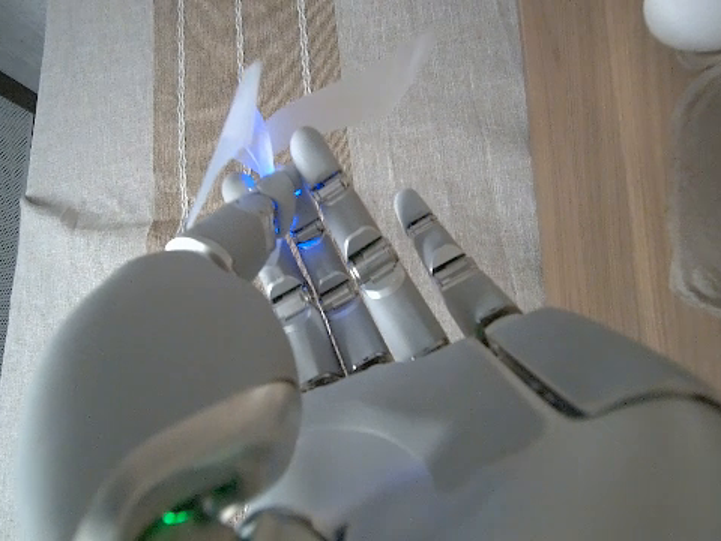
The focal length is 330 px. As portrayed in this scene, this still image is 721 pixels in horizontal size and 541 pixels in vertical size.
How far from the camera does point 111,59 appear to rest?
0.564 meters

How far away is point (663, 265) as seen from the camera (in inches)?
9.96

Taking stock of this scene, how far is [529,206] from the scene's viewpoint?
0.459 meters

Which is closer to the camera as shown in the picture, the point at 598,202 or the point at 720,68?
the point at 720,68

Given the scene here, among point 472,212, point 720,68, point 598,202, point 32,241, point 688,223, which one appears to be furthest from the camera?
point 32,241

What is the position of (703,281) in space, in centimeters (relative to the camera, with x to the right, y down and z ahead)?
(17.3, 0.6, 18.8)

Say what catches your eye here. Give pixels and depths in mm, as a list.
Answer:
- striped curtain (143,122): 537 mm

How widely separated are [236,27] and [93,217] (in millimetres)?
370

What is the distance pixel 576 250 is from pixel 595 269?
37mm

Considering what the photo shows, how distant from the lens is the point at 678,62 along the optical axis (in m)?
0.235

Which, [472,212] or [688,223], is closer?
[688,223]

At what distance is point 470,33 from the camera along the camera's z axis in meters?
0.496

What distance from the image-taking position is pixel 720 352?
213 mm

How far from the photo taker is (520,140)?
0.471 metres

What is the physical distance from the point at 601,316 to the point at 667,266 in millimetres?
85

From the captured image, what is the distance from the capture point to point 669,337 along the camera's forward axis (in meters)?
0.250

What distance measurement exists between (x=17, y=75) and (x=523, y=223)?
5.494 feet

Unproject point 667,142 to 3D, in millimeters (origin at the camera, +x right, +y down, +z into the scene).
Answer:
(203, -78, 246)
